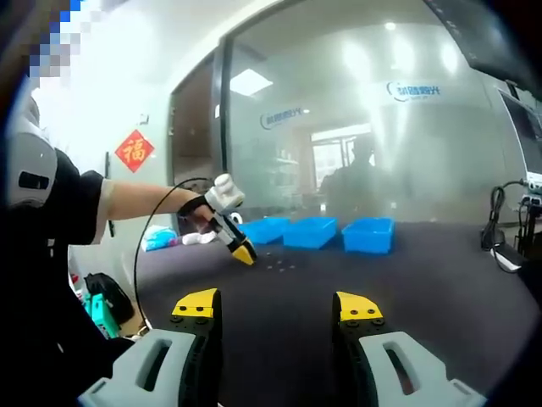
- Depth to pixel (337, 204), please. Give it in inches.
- Somewhere near 28.1 inches.
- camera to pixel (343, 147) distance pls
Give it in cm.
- It's roughly 66.2 centimeters from the lens.
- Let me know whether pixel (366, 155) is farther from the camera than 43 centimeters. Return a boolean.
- true
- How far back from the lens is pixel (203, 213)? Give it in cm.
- 35.5 centimeters or so.
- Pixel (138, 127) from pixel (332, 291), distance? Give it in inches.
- I get 79.3 inches.
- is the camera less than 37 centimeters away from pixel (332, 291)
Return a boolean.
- true
